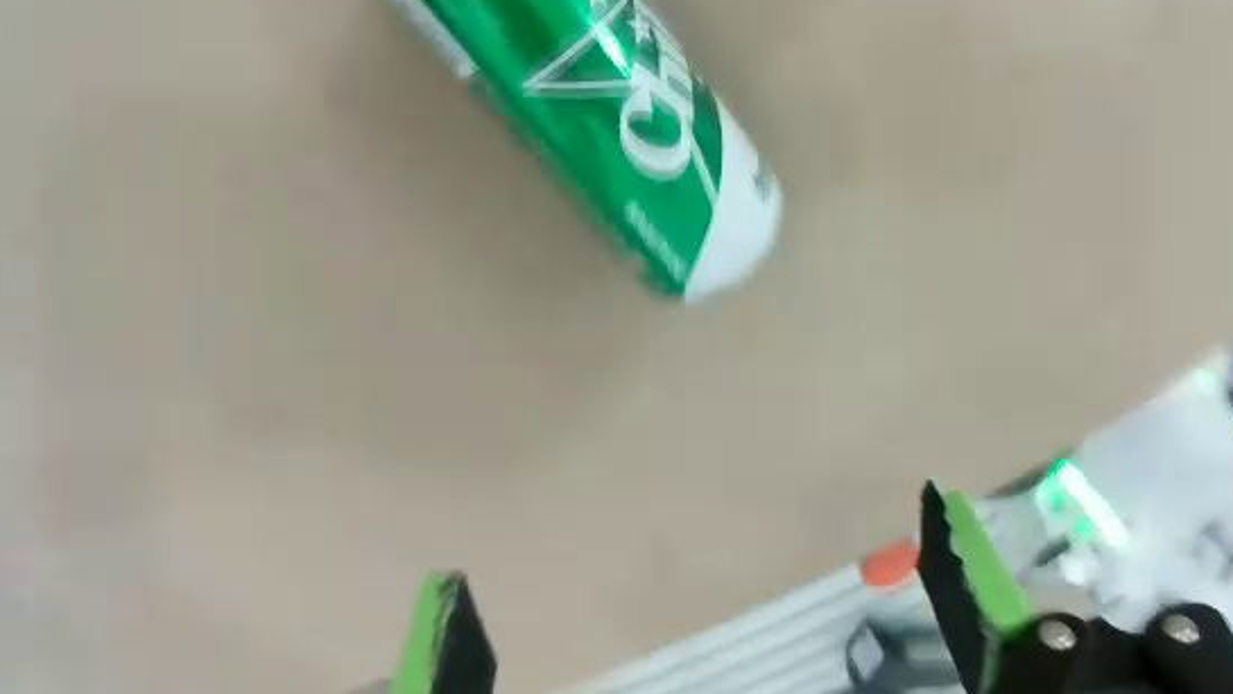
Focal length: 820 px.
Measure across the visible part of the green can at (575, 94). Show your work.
Actual size: about 4.7 cm
Edges: (523, 137), (663, 23)
Apparent size = sqrt((663 - 523)^2 + (137 - 23)^2) = 181 px
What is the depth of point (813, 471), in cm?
34.0
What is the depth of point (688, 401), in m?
0.310
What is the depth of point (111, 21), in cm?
20.4
